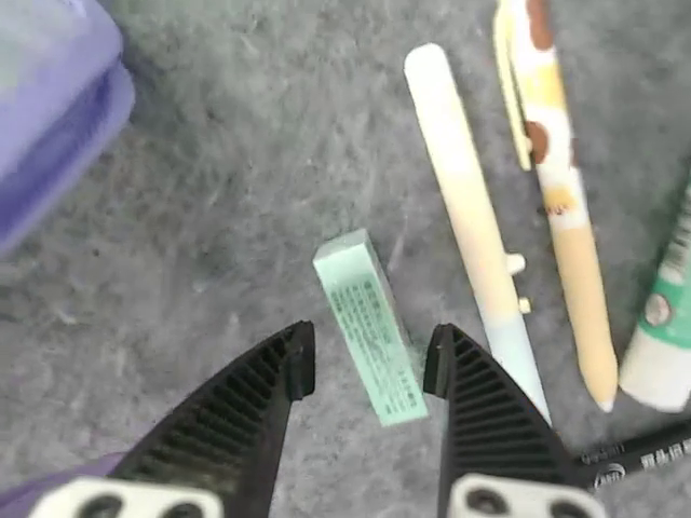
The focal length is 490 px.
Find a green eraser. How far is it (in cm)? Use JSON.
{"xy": [373, 325], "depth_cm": 14.0}
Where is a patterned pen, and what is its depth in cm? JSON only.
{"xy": [553, 162], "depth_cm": 13.5}
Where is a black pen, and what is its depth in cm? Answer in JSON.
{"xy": [637, 459], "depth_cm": 16.8}
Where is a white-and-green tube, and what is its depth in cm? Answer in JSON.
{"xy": [661, 313], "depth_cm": 14.6}
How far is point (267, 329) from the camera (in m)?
0.16
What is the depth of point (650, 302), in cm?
15.1
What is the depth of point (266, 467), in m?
0.09
